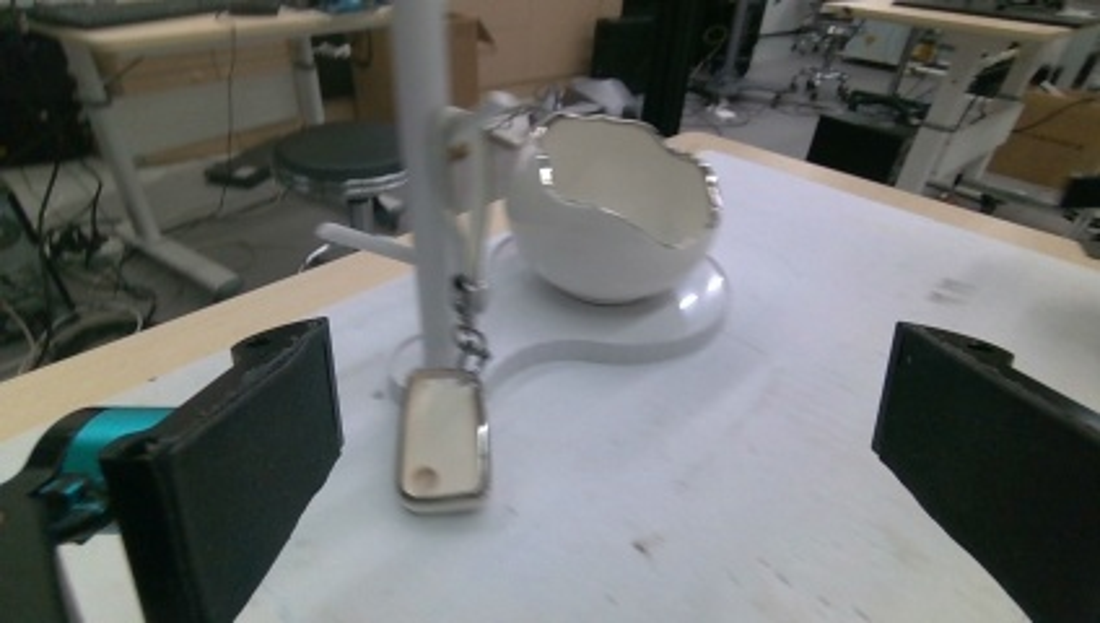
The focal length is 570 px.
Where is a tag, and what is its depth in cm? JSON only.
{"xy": [444, 442], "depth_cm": 26.3}
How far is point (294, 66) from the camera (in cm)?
161.7
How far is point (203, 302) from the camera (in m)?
1.443
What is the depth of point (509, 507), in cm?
25.1
